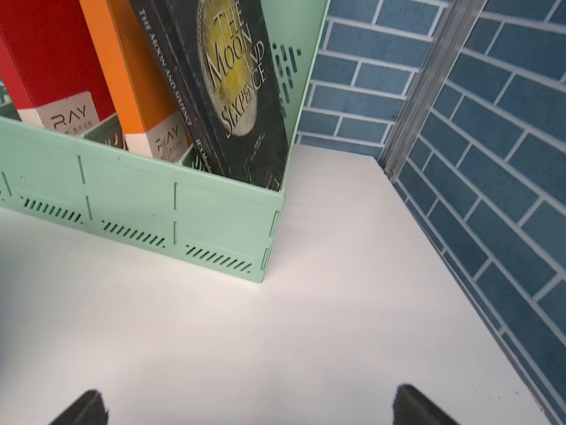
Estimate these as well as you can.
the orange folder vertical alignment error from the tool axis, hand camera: Up 2.4 inches
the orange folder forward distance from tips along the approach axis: 7.2 inches
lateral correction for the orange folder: Left 3.0 inches
